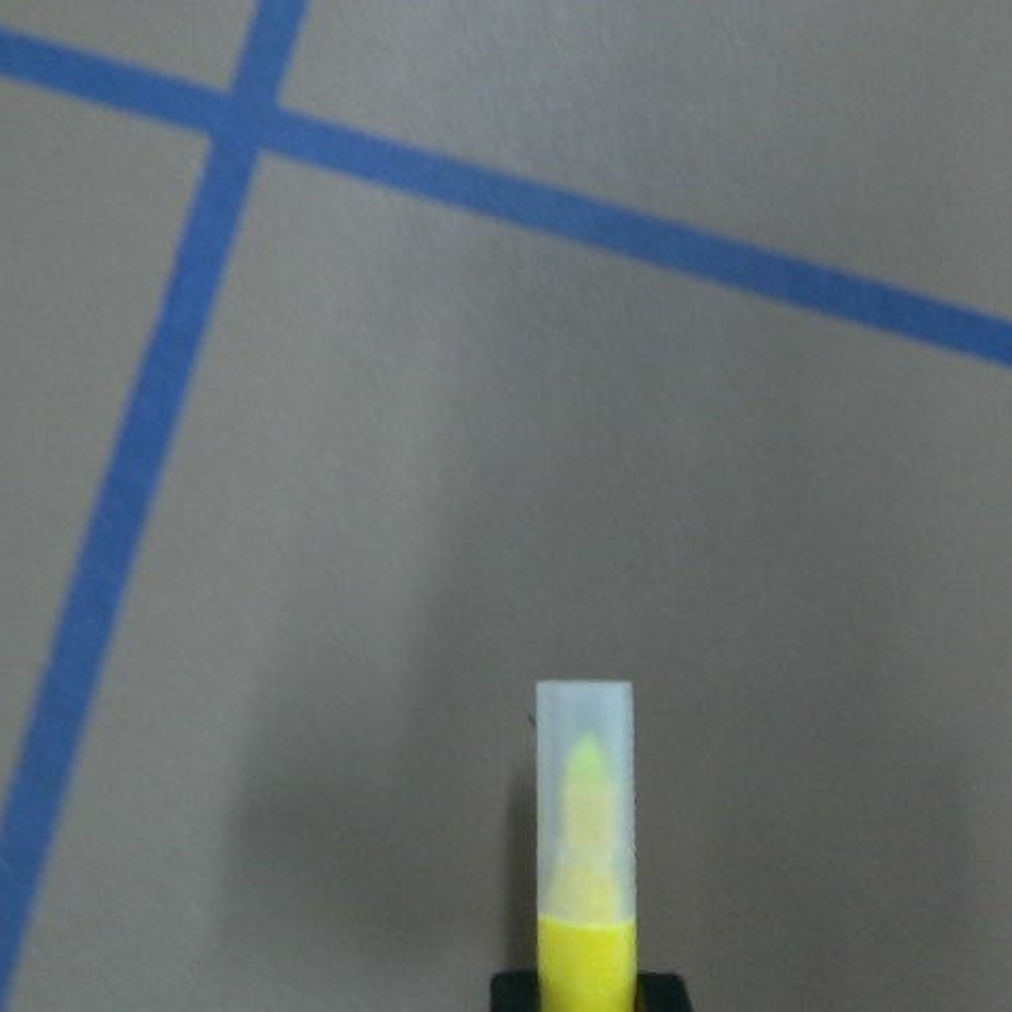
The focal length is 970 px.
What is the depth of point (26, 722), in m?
0.17
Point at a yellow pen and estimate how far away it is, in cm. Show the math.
Pixel: (585, 722)
Opposite edges: (537, 846), (632, 846)
Span in the image = 632 − 537 = 95 px
Real span ≈ 1.4 cm
Depth = focal length × real span ÷ span in the image = 970 × 1.4 ÷ 95 = 14.3 cm
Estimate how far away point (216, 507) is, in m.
0.18
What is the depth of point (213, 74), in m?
0.19
